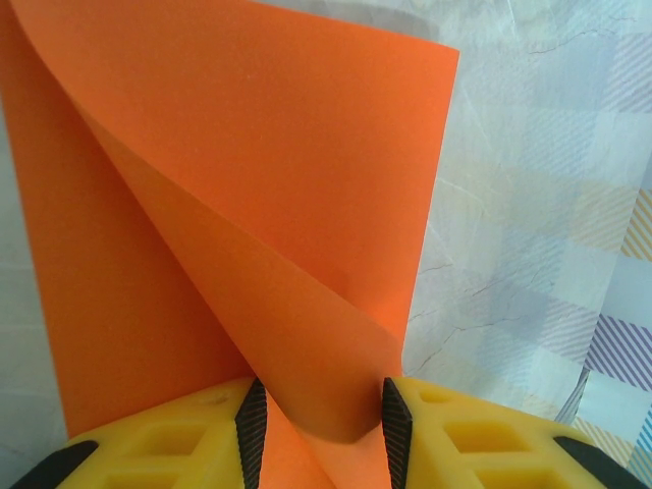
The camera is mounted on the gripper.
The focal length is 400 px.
Question: I need to know which is nearer the camera, point (180, 376) or point (490, 208).
Answer: point (180, 376)

Question: I need to know which is nearer the camera, point (408, 39) or point (493, 421).
Answer: point (493, 421)

Question: I need to know which is nearer the camera, point (452, 467) or point (405, 330).
Answer: point (452, 467)

Question: what is distance of point (303, 169) to the camera
Answer: 8.2cm

